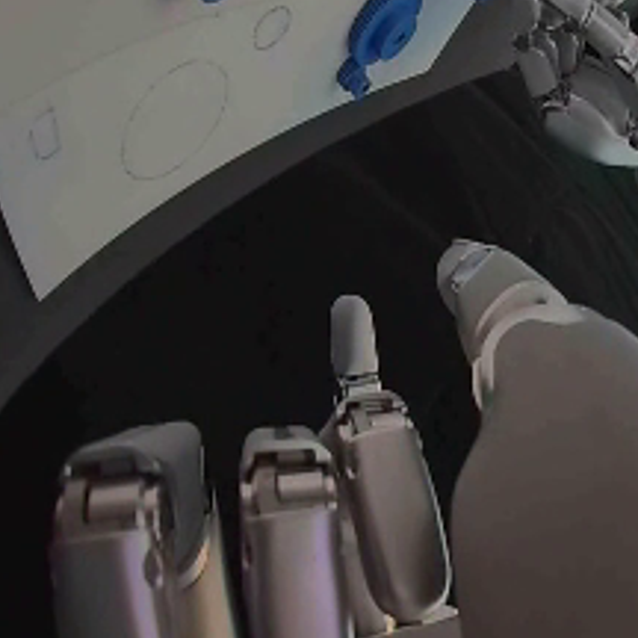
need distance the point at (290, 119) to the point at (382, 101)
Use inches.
6.5
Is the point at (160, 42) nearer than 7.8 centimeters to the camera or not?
nope
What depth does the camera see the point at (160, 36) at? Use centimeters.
15.9
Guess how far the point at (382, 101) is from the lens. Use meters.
0.415
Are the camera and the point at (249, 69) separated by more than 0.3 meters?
nope
